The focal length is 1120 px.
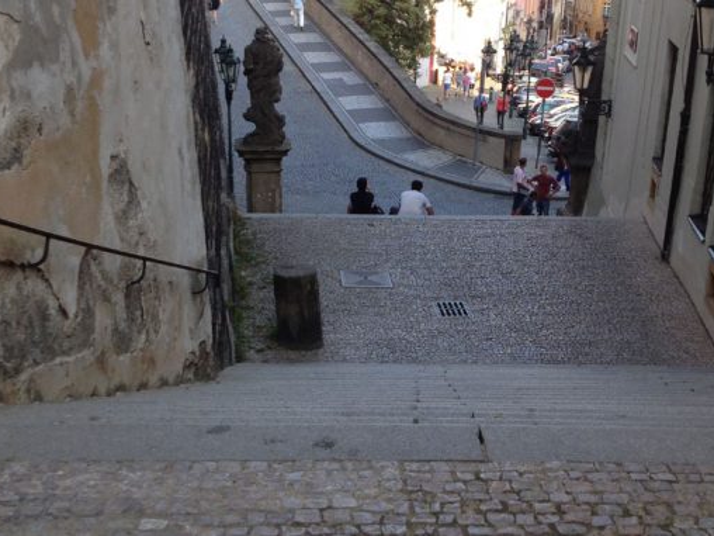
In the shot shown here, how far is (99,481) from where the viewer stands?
14.1 feet

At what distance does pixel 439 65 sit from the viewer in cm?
5627

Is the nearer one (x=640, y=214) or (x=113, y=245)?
(x=113, y=245)

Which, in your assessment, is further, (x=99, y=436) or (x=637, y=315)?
(x=637, y=315)

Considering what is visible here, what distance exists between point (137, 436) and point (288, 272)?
5948mm

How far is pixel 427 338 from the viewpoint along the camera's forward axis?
35.9 ft

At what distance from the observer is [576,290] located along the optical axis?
1241 cm

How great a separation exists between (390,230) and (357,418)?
9.21 m

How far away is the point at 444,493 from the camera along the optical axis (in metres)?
4.36

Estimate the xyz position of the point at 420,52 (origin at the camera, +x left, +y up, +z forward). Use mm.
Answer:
(-2147, 7218, 37699)

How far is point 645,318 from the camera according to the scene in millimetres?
11717

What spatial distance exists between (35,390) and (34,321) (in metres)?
0.32

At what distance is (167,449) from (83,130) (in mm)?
1838

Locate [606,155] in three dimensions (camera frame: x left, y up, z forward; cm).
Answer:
(-411, 185, 1839)

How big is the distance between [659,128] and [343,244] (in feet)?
14.8

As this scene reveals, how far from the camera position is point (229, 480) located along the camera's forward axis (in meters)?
4.41

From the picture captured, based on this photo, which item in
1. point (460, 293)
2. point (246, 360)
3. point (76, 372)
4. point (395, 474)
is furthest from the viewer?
point (460, 293)

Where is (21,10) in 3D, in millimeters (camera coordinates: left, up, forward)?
(1452, 1115, 4927)

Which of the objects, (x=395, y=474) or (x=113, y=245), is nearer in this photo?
(x=395, y=474)

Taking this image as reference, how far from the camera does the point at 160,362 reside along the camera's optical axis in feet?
23.3

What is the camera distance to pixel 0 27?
4728mm

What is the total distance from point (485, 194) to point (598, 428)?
17.6 metres

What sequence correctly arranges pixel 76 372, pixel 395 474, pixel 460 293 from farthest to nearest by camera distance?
1. pixel 460 293
2. pixel 76 372
3. pixel 395 474
